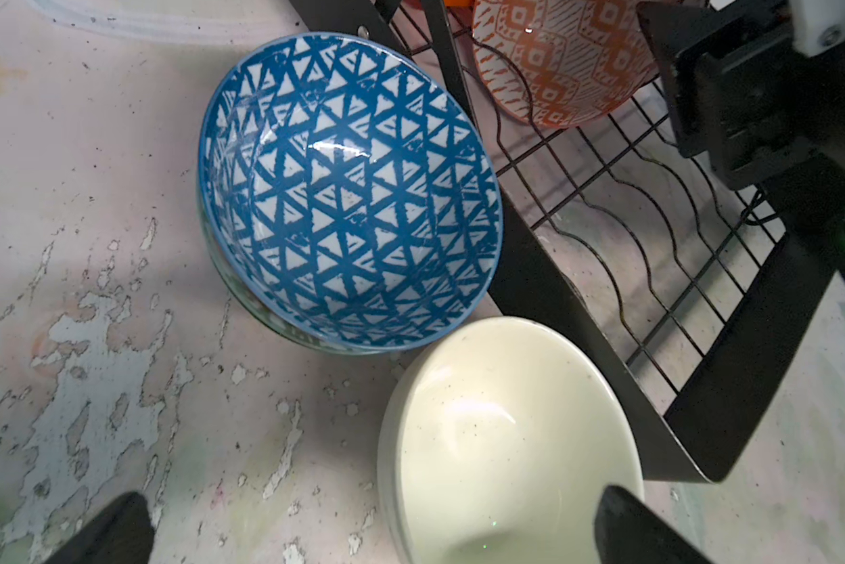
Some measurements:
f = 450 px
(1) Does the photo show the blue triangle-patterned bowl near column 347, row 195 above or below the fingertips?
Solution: above
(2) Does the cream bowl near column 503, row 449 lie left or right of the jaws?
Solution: right
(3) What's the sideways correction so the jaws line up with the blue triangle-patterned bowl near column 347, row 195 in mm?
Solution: left by 7mm
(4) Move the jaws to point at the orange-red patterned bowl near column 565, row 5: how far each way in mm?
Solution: right by 127mm and up by 85mm
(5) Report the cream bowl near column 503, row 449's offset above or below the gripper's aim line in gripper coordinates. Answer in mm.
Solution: down by 95mm
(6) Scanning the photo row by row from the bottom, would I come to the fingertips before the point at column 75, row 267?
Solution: yes
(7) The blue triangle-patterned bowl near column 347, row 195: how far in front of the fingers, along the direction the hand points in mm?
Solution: ~141mm
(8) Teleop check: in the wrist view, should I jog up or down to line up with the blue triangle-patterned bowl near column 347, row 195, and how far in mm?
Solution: up by 11mm
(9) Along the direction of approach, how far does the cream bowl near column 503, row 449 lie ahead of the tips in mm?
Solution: ~96mm
